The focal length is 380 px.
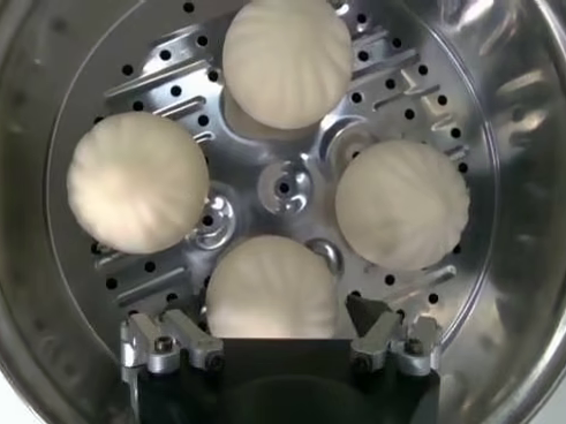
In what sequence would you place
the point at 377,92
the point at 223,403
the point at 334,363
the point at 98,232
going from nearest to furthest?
1. the point at 223,403
2. the point at 334,363
3. the point at 98,232
4. the point at 377,92

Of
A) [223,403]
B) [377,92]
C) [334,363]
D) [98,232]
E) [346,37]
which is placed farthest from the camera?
[377,92]

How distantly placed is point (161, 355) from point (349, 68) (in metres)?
0.175

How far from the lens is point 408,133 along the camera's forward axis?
0.256 m

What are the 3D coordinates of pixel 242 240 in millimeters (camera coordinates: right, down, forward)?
(-25, 18, 237)

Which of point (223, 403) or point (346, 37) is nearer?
point (223, 403)

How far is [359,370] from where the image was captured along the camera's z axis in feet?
0.497

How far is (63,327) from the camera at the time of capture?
0.190 metres

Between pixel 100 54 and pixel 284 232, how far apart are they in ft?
0.500

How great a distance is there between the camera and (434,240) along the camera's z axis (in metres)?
0.213

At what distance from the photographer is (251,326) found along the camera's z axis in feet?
0.714

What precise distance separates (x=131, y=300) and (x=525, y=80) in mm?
255

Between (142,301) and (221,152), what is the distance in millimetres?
103

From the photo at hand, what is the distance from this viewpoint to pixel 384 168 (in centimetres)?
21.6

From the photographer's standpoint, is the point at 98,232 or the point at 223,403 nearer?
the point at 223,403

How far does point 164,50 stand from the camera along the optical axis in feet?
0.756

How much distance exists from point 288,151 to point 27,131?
0.479 feet

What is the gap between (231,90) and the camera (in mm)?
224

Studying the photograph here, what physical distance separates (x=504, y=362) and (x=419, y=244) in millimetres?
69

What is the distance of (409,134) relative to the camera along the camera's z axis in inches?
10.07

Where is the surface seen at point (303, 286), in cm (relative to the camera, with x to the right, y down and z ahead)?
(1.2, 4.4, 22.8)

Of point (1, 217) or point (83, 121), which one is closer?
point (1, 217)

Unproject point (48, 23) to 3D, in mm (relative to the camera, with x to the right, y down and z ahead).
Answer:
(-112, -90, 175)
